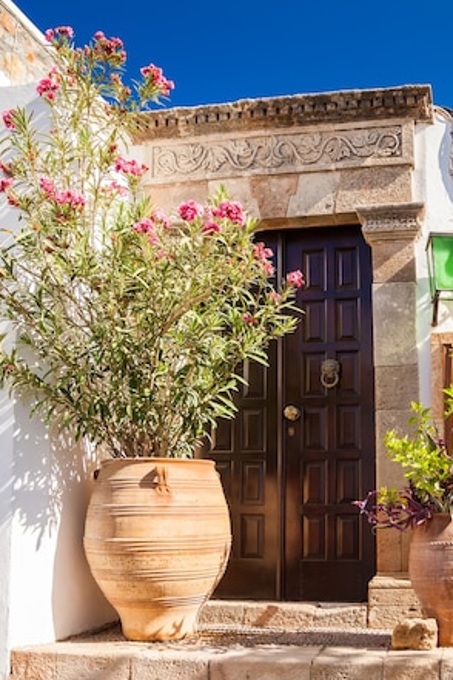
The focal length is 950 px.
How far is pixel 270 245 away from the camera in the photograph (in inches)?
230

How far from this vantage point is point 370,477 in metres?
5.44

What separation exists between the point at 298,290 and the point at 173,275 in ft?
4.51

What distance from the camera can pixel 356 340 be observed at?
561cm

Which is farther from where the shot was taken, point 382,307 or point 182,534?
point 382,307

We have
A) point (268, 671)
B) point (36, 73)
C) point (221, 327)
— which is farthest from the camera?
point (36, 73)

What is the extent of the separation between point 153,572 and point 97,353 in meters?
1.08

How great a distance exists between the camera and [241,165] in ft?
19.0

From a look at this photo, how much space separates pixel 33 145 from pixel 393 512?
8.12ft

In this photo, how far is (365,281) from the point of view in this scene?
567cm

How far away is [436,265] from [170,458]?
186 centimetres

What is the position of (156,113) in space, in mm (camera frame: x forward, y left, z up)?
(5893, 435, 1403)

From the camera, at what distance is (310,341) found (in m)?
5.69

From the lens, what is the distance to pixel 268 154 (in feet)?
18.9

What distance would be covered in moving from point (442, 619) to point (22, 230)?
8.70ft

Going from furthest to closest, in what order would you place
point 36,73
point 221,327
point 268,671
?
point 36,73, point 221,327, point 268,671

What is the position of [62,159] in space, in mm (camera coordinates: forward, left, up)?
(4688, 811, 891)

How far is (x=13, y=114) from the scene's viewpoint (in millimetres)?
4573

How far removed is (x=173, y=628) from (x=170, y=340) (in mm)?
1387

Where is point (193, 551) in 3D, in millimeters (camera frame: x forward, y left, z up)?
(4459, 156, -994)

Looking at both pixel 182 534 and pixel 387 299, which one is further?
pixel 387 299

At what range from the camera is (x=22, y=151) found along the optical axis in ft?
15.2

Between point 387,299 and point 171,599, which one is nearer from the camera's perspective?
point 171,599
